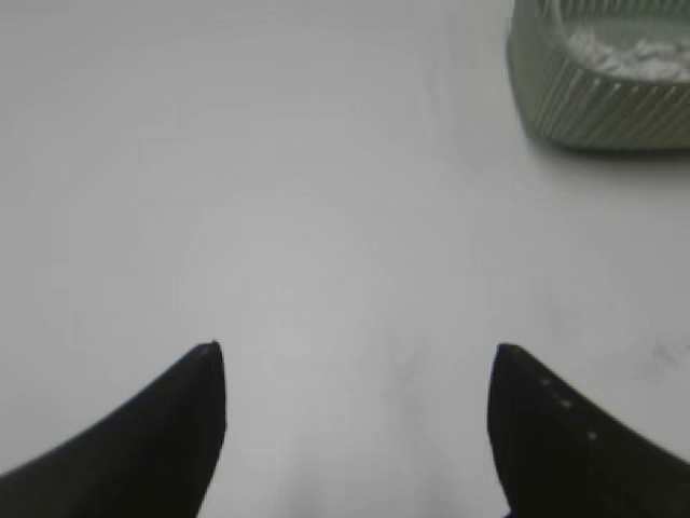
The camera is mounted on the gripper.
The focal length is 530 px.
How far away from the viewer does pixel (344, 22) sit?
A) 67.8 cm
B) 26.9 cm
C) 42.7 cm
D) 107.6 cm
C
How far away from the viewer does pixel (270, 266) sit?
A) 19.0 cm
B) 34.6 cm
B
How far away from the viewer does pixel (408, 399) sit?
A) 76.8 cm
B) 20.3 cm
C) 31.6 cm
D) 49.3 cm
C
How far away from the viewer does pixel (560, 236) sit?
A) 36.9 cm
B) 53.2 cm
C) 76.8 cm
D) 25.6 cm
A
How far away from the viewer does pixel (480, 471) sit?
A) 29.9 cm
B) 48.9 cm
A
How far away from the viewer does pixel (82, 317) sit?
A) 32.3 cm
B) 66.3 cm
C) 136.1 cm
A
